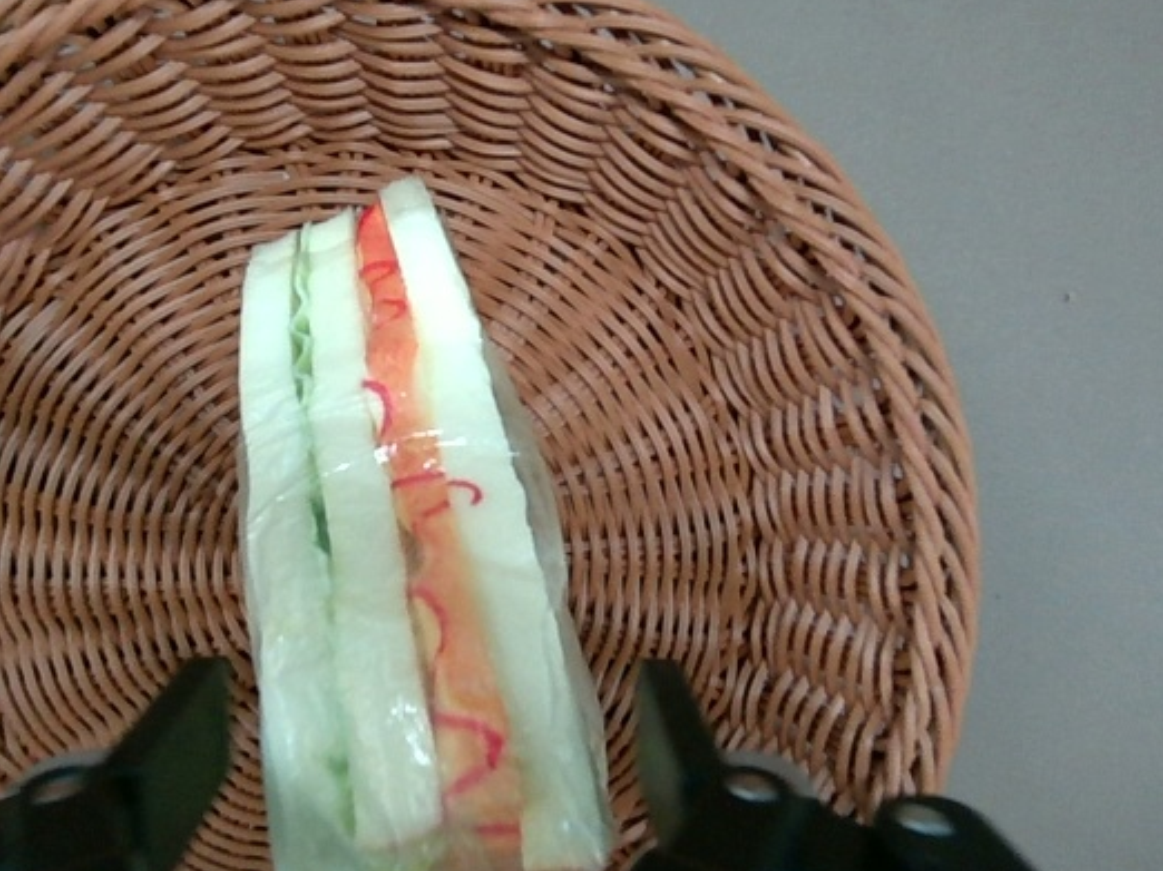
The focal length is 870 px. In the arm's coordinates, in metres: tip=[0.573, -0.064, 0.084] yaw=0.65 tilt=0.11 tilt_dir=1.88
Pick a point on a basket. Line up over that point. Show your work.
Basket: pixel (30, 217)
Going straight down, the gripper lands at: (438, 689)
Gap right in the picture ≈ -0.099 m
Gap up in the picture ≈ 0.099 m
Picture right, in the arm's axes = (cos(yaw), sin(yaw)) = (cos(0.65), sin(0.65)) = (0.796, 0.605)
Picture up, in the arm's axes = (-sin(yaw), cos(yaw)) = (-0.605, 0.796)
Move = gap right · picture right + gap up · picture up = -0.099 · (0.796, 0.605) + 0.099 · (-0.605, 0.796) = (-0.139, 0.019) m
Goal = tip + move = (0.573, -0.064) + (-0.139, 0.019) = (0.434, -0.045) m
Distance to move = √((-0.139)² + 0.019²) = 0.140 m
Already lined up (within 0.02 m)? 0.140 ≥ 0.02, so no
